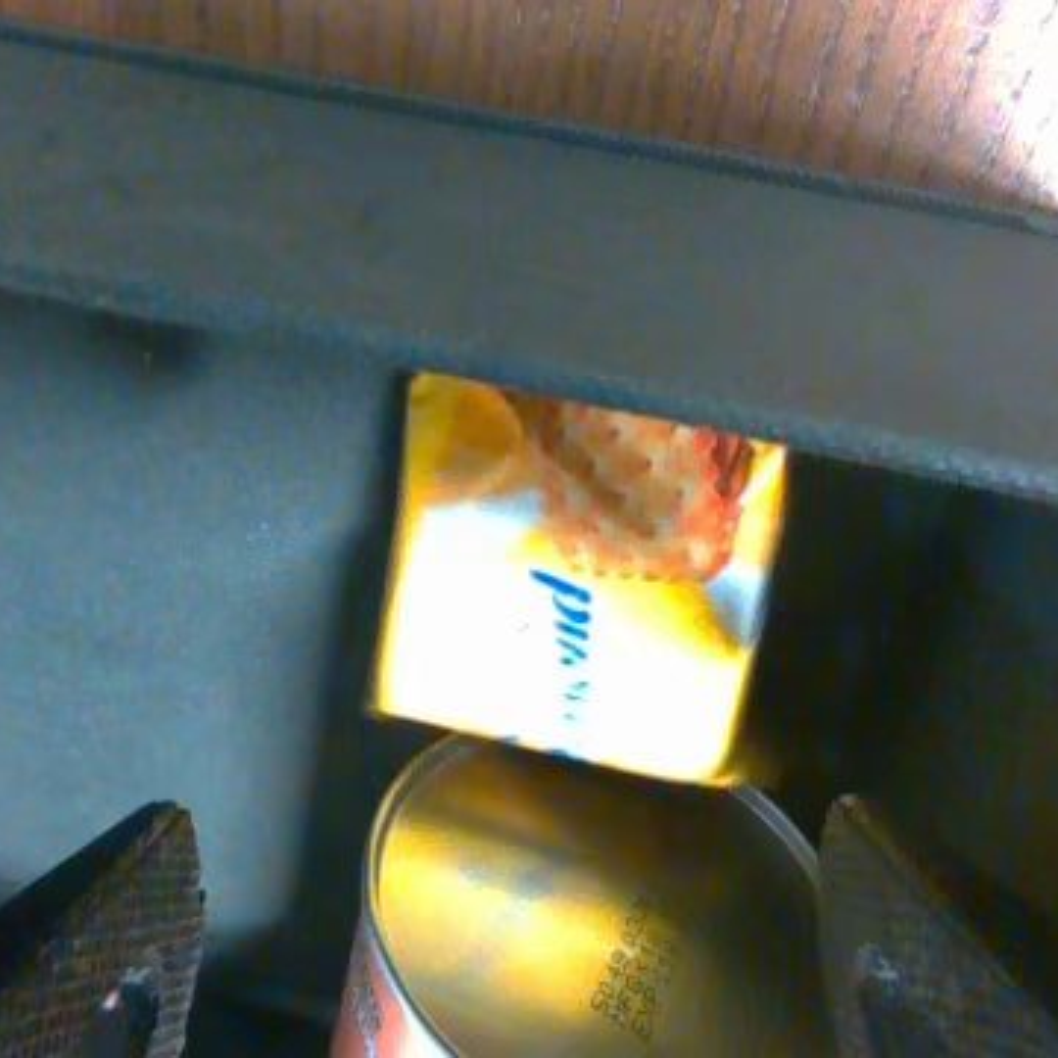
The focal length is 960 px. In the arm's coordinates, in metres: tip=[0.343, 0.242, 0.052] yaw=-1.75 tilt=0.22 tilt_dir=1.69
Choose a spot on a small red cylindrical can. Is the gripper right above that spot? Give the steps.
Small red cylindrical can: pixel (565, 880)
Going straight down, the gripper lands at: (547, 685)
Gap right in the image ≈ 0.004 m
Gap up in the image ≈ -0.025 m
Image right, in the arm's axes = (cos(yaw), sin(yaw)) = (cos(-1.75), sin(-1.75)) = (-0.178, -0.984)
Image up, in the arm's axes = (-sin(yaw), cos(yaw)) = (0.984, -0.178)
Move = gap right × image right + gap up × image up = 0.004 × (-0.178, -0.984) + (-0.025) × (0.984, -0.178) = (-0.025, 0.001) m
Goal = tip + move = (0.343, 0.242) + (-0.025, 0.001) = (0.318, 0.243) m
Distance to move = √((-0.025)² + 0.001²) = 0.025 m
Lined up (within 0.02 m)? 0.025 ≥ 0.02, so no
